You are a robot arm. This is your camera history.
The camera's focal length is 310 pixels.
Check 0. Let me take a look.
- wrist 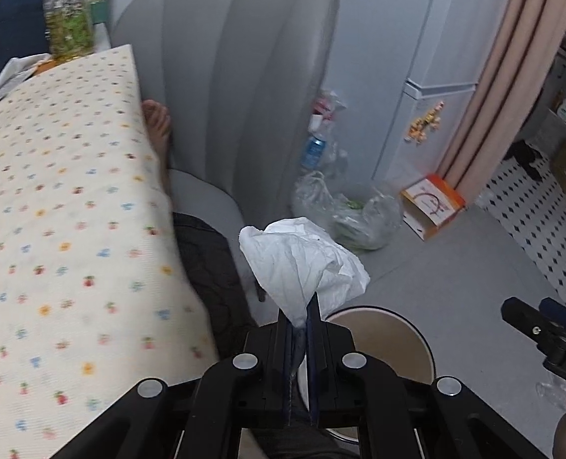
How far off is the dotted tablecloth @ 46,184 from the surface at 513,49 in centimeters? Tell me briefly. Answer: It comes to 129 cm.
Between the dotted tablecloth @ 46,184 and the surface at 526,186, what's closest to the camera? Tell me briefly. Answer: The dotted tablecloth @ 46,184, by the look of it.
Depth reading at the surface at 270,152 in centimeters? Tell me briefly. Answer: Approximately 44 cm.
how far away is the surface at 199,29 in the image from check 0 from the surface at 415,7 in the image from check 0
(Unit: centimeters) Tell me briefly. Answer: The distance is about 58 cm.
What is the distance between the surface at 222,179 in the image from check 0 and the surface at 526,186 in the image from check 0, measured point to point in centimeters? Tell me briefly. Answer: It's about 197 cm.
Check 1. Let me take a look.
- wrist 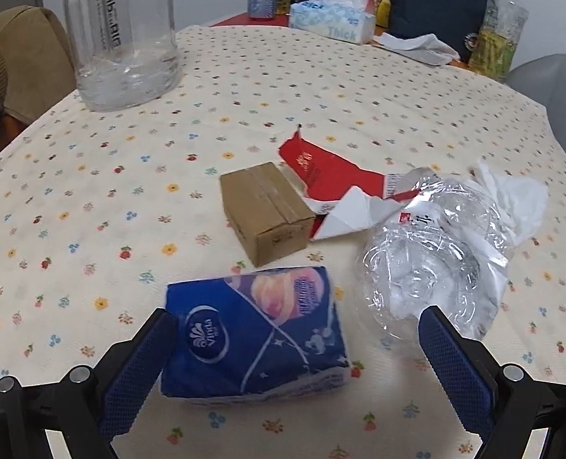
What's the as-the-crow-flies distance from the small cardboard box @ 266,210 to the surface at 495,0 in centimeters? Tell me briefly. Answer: Somewhere around 61 cm.
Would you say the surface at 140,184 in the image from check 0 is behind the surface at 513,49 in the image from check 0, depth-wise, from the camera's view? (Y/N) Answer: N
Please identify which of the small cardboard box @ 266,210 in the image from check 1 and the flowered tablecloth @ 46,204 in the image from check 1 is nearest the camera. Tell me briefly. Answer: The small cardboard box, I think.
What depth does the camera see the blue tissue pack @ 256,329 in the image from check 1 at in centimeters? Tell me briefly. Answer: About 11 cm from the camera.
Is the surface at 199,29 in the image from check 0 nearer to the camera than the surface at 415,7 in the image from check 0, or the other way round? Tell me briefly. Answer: The surface at 199,29 in the image from check 0 is closest.
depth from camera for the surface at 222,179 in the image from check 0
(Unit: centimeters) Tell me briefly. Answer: That's 61 cm.
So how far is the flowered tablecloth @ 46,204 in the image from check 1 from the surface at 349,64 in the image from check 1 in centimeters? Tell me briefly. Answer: About 38 cm, straight-line.
